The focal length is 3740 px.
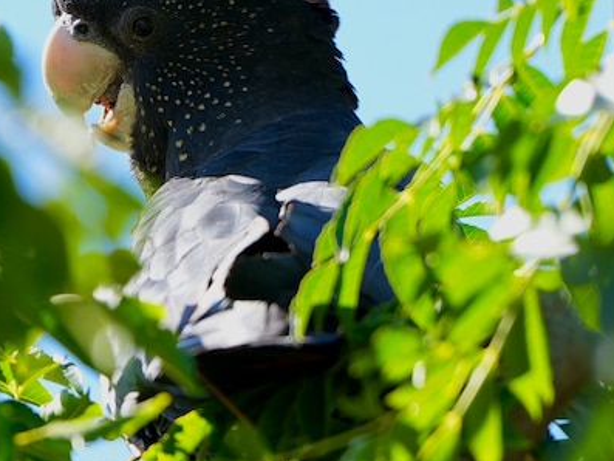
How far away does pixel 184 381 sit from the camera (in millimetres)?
2640

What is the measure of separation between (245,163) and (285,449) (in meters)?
2.40

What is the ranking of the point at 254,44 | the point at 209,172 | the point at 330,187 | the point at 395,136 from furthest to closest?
the point at 254,44, the point at 209,172, the point at 330,187, the point at 395,136

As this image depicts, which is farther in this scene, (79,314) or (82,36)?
(82,36)

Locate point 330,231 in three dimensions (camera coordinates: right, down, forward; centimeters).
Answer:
(2, 0, 381)

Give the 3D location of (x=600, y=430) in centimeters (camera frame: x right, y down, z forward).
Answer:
(20, 13, 250)

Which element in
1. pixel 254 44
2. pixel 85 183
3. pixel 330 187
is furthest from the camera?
pixel 254 44

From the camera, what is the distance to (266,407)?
4653 millimetres

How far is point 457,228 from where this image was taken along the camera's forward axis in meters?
5.35

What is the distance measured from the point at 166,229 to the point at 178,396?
815 mm

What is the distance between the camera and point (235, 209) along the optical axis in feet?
19.0

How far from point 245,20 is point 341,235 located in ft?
14.8

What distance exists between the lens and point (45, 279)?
86.2 inches

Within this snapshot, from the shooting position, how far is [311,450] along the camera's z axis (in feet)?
12.2

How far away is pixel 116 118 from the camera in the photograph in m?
8.73

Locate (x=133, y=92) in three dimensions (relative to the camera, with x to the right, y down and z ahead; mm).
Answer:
(-398, -318, 8602)

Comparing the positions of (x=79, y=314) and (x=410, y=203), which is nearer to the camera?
(x=79, y=314)

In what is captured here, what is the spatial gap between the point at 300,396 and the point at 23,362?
2.44 feet

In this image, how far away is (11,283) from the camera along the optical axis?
7.19 ft

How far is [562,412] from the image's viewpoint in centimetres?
381

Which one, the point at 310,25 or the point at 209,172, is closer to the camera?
the point at 209,172

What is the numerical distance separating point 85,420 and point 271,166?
9.82ft

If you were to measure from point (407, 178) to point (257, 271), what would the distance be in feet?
4.85
